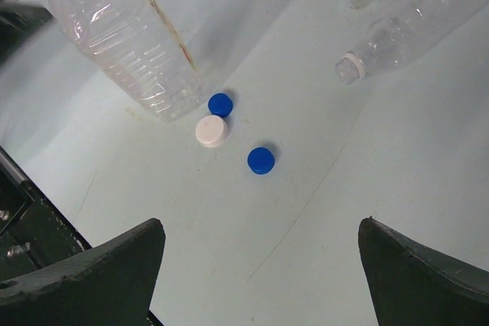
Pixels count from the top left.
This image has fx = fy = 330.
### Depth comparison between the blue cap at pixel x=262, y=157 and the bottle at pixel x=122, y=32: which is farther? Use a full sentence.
Between the blue cap at pixel x=262, y=157 and the bottle at pixel x=122, y=32, the more distant from the lens is the blue cap.

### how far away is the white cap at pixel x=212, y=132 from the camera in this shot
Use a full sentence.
The z-distance from the camera to the white cap at pixel x=212, y=132 is 40.6 cm.

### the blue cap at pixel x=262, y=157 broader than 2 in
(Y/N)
N.

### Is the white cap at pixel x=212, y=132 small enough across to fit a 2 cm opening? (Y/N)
N.

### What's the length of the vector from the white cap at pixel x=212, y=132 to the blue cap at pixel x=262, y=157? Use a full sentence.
A string stretched from the white cap at pixel x=212, y=132 to the blue cap at pixel x=262, y=157 would measure 7.4 cm.

